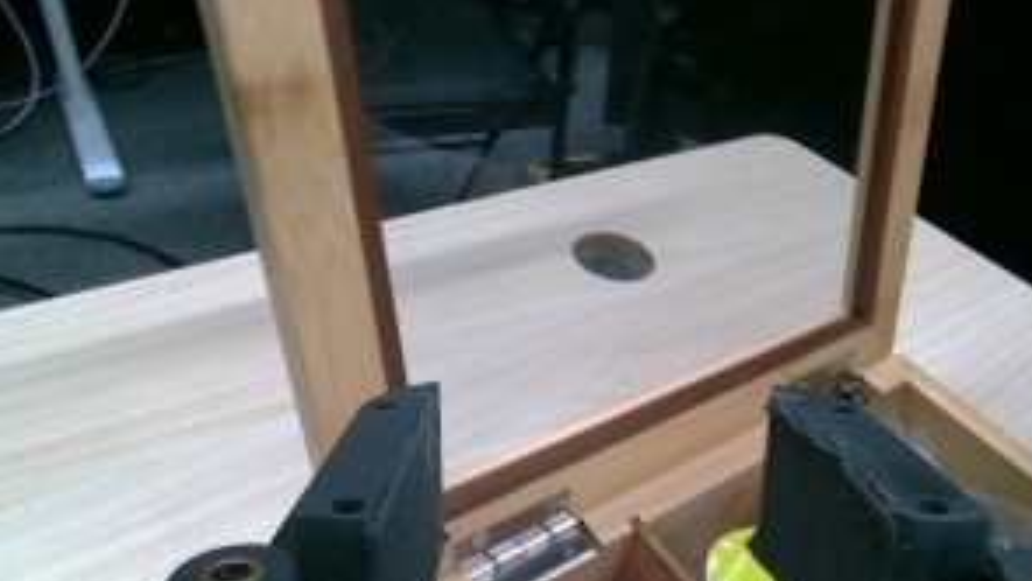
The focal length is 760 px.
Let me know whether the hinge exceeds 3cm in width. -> No
